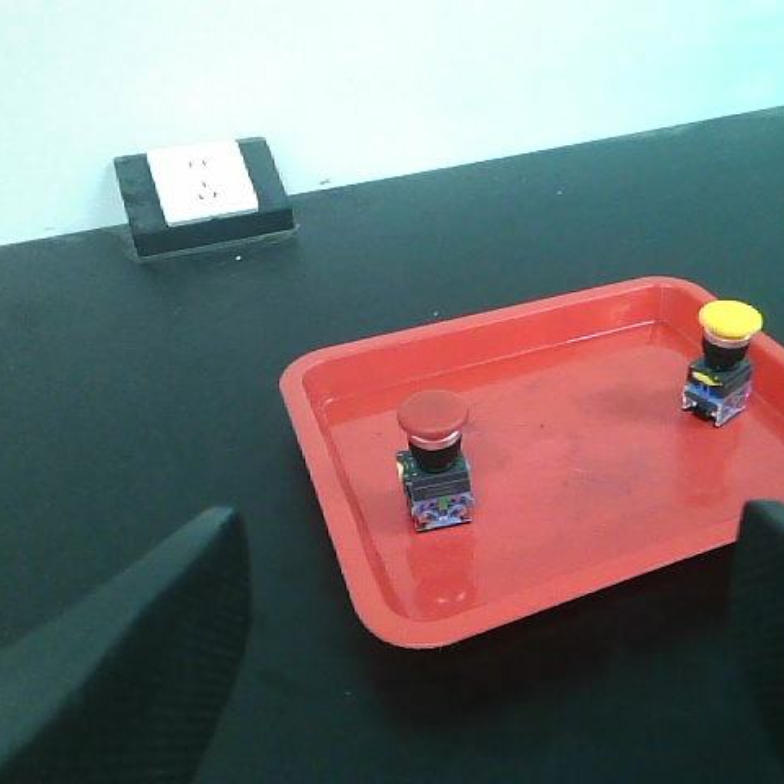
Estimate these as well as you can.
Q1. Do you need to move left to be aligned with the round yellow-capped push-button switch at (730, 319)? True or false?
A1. False.

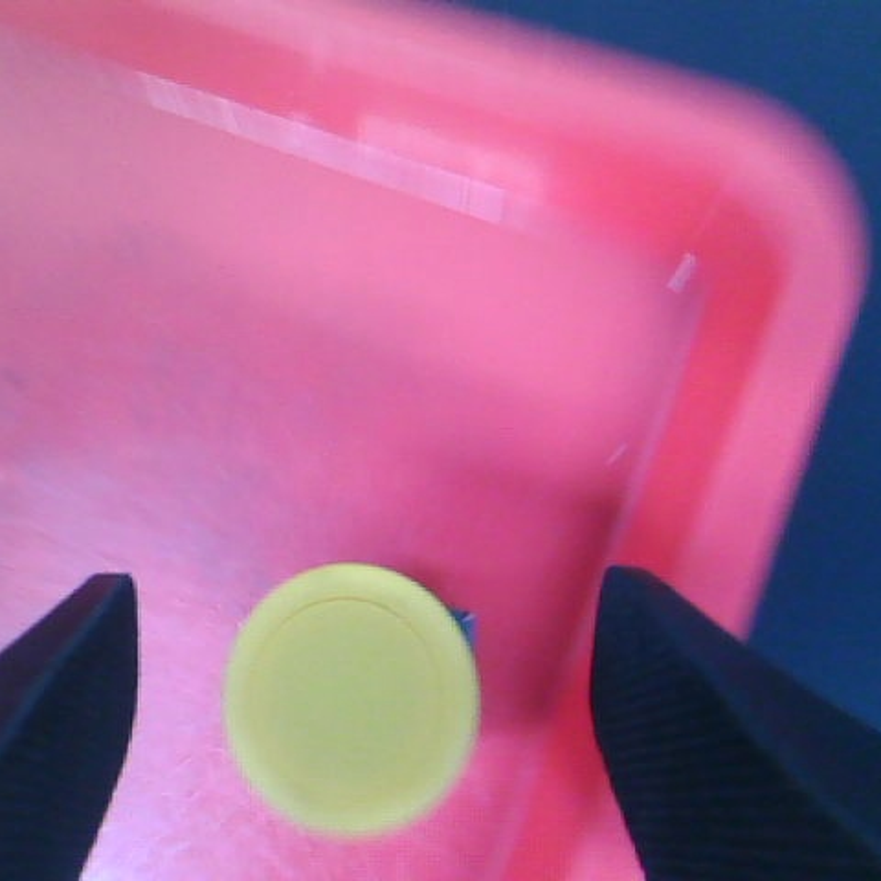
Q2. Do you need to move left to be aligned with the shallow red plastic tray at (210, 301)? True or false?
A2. True.

